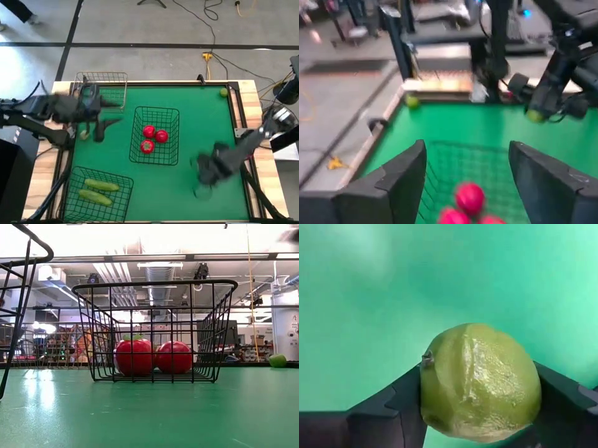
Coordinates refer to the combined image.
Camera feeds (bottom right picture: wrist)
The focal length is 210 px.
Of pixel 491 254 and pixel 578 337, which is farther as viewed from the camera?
pixel 578 337

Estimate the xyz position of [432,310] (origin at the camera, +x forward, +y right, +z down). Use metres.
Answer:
(0.191, -0.013, -0.023)

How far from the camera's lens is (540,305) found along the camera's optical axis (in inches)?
8.15

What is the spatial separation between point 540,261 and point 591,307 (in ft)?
0.28

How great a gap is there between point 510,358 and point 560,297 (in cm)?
17.1

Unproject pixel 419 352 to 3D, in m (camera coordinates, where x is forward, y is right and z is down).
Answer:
(0.201, -0.027, 0.016)

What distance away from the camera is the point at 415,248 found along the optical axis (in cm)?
17.3

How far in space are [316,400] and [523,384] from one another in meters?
0.20

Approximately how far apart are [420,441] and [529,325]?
6.71 inches

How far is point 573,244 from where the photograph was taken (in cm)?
19.3

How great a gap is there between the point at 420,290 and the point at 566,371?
19.3cm

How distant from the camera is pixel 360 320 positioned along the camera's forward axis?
183 millimetres

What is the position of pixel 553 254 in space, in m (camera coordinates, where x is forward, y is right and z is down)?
(0.193, 0.102, -0.079)

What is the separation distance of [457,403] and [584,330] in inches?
8.75

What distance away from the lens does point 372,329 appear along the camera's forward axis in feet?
0.61

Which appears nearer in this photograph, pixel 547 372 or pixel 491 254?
pixel 547 372

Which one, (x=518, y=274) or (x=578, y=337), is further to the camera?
(x=578, y=337)

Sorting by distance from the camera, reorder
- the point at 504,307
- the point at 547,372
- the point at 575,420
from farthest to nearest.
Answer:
the point at 504,307 → the point at 547,372 → the point at 575,420

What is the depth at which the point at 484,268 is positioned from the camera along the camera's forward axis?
0.19 meters

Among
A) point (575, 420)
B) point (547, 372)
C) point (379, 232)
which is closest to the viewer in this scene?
point (575, 420)

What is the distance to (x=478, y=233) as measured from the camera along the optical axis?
0.580 ft

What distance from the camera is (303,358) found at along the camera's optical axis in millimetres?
184

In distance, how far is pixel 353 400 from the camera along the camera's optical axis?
204 mm
